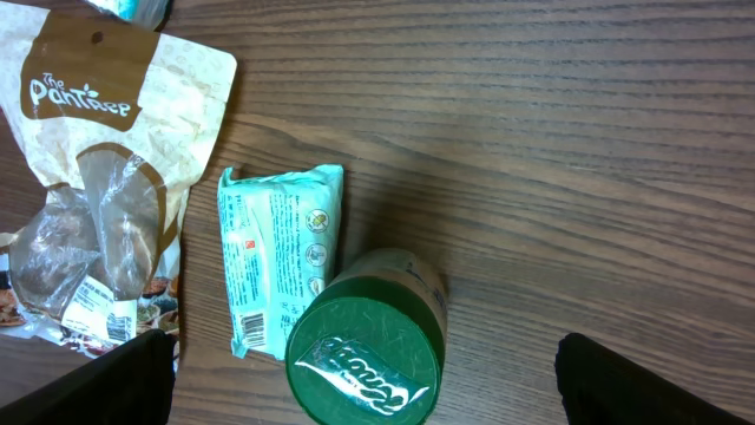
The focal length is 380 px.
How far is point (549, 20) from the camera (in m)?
0.20
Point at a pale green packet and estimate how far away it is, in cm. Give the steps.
Position in the image: (277, 261)
Edges: (224, 264), (334, 261)
Size in the image = √((334 − 224)² + (264 − 261)²) = 110 px
Actual size ≈ 6.4 cm
Depth = focal length × actual size ÷ size in the image = 380 × 6.4 ÷ 110 = 22.1 cm
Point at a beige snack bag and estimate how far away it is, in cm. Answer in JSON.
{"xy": [100, 176], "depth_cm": 22.6}
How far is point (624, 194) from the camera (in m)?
0.20
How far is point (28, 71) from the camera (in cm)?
21.0
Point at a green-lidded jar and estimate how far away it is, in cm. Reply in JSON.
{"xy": [366, 354], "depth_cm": 15.0}
